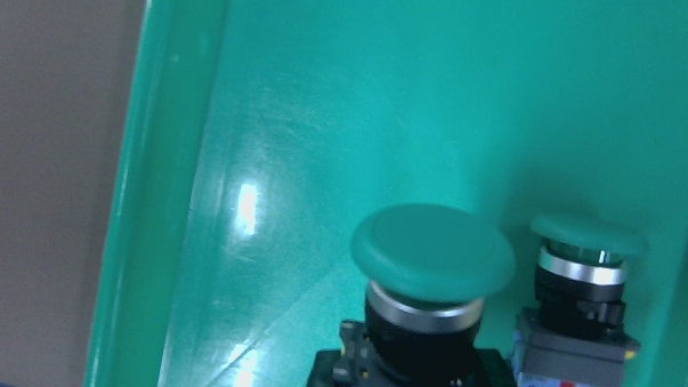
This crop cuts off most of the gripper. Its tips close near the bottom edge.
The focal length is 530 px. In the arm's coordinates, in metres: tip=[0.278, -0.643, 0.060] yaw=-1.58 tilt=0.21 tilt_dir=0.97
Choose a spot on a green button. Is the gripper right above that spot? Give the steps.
Green button: pixel (429, 252)
Spot straight below the gripper: (406, 381)
Gap right in the picture ≈ 0.010 m
Gap up in the picture ≈ 0.042 m
Picture right, in the arm's axes = (cos(yaw), sin(yaw)) = (cos(-1.58), sin(-1.58)) = (-0.009, -1.000)
Picture up, in the arm's axes = (-sin(yaw), cos(yaw)) = (1.000, -0.009)
Move = gap right × picture right + gap up × picture up = 0.010 × (-0.009, -1.000) + 0.042 × (1.000, -0.009) = (0.042, -0.010) m
New position = tip + move = (0.278, -0.643) + (0.042, -0.010) = (0.320, -0.653) m
Distance to move = √(0.042² + (-0.010)²) = 0.043 m
Lined up (within 0.02 m)? 0.043 ≥ 0.02, so no
